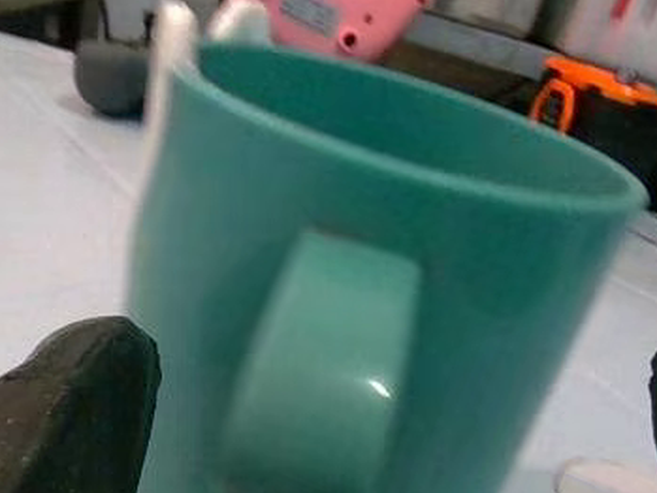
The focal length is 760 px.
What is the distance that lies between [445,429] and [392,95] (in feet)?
0.26

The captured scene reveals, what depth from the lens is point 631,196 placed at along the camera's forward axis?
0.362 feet

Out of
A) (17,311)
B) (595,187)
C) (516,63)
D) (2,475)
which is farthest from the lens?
(516,63)

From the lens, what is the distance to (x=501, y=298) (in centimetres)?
9.8

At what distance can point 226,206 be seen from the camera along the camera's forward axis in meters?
0.10

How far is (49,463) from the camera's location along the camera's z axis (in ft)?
0.21

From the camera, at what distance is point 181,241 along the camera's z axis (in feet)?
0.34

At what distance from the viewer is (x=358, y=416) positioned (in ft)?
0.23

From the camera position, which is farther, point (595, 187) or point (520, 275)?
point (595, 187)

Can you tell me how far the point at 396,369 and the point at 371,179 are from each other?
0.02 m

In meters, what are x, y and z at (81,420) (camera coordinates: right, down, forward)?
(-0.024, 0.017, 0.072)

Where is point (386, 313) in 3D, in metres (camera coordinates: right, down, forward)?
(0.006, 0.007, 0.083)

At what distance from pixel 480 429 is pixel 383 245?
0.128ft

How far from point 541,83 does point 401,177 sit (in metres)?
0.44

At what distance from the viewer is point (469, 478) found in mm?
118

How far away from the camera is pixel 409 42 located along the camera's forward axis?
53.3cm

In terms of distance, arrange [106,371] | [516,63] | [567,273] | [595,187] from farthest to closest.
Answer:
[516,63] > [595,187] > [567,273] > [106,371]

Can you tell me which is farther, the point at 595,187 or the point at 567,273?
the point at 595,187

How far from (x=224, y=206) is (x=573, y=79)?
0.40 meters

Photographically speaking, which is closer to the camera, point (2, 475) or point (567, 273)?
point (2, 475)

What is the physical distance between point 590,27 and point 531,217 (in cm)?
47.7

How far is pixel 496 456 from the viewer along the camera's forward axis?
12.1cm

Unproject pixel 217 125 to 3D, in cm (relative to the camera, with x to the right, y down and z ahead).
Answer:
(-1.4, -1.5, 9.5)
